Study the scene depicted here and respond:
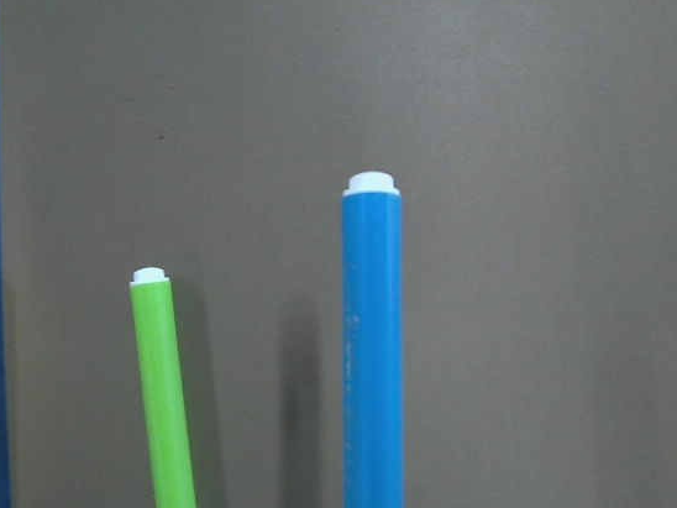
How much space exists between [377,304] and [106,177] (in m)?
0.15

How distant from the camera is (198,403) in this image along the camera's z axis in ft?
0.77

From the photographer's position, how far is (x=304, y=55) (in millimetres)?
242

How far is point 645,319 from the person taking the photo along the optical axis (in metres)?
0.24

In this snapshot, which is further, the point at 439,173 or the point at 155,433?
the point at 439,173

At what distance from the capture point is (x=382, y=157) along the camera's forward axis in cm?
24.0

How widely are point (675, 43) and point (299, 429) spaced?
22.4 centimetres

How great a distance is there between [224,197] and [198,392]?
0.269 feet

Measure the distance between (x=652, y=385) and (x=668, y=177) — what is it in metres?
0.09

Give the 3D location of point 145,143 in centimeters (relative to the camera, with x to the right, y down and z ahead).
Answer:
(-8.2, -4.7, 24.0)

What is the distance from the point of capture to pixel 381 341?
137mm

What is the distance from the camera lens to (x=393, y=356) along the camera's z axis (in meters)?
0.14

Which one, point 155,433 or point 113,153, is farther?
point 113,153

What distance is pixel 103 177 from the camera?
239 millimetres

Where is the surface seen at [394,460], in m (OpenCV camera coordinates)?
(0.014, 0.050, 0.138)

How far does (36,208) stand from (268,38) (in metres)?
0.12

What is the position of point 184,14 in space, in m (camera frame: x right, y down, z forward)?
(-0.066, -0.103, 0.243)

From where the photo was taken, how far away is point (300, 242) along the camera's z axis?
23.7cm

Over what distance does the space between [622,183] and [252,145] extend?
0.15 m

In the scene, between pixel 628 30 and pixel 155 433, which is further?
pixel 628 30

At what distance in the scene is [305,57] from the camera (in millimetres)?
242
